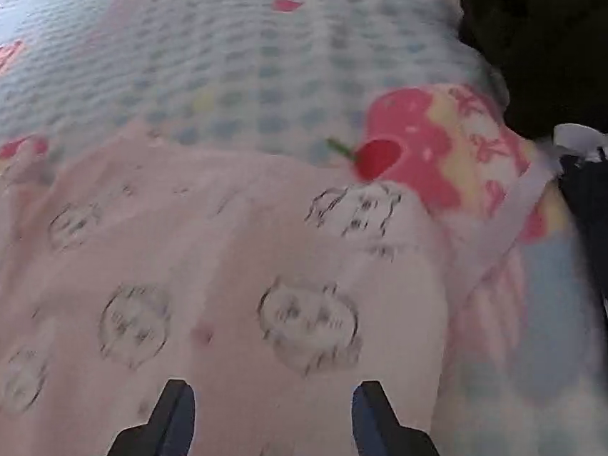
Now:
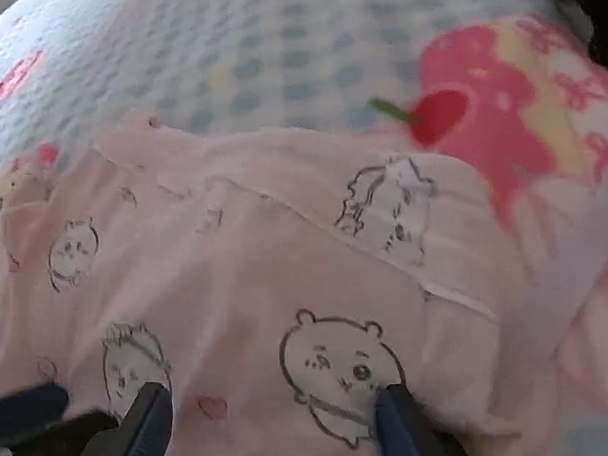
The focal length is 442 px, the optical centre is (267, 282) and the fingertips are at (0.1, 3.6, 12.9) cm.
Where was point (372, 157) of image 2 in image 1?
[332, 182]
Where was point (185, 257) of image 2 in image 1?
[184, 238]
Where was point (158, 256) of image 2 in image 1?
[158, 236]
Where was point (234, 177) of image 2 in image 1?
[223, 182]
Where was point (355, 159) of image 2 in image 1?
[320, 182]
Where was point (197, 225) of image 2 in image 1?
[191, 213]
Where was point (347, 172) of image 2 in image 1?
[314, 190]
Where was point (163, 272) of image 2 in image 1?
[164, 247]
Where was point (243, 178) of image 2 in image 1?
[230, 183]
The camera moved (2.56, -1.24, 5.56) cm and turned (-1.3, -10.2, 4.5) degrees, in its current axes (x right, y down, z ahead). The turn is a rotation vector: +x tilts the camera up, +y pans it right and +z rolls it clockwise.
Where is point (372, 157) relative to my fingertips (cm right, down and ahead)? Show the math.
Match in image 1: (332, 182)
Lens distortion: too large to triangulate
Depth by eye ≈ 14.2 cm
Right of the camera ≈ 3.5 cm
Down from the camera ≈ -4.2 cm
Offset = (right, down, depth) − fingertips = (3.5, -4.2, 14.2) − (0.1, 3.6, 12.9) = (3.4, -7.8, 1.3) cm
Between the fingers? no
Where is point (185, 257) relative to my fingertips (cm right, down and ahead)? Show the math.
Match in image 1: (184, 238)
Lens distortion: small
Corrected for the turn = (184, 238) rotated by (1.3, 10.2, -4.5) degrees = (260, 232)
Parallax in x = 260 − 185 = 75 px
Pixels from centre = 260 − 267 = -7 px
Depth = (focal length × move right − pixels from centre × move ahead) ÷ parallax = (442 × 2.56 − (-7) × 5.56) ÷ 75 = (1131.52 − (-38.92)) ÷ 75 = 1170.44 ÷ 75 = 15.6 cm
Right of the camera = (x − centre x) × depth ÷ focal length = (185 − 267) × 15.6 ÷ 442 = -2.9 cm
Down from the camera = (y − centre y) × depth ÷ focal length = (257 − 282) × 15.6 ÷ 442 = -0.9 cm
Offset = (right, down, depth) − fingertips = (-2.9, -0.9, 15.6) − (0.1, 3.6, 12.9) = (-3.0, -4.5, 2.7) cm
Between the fingers? no
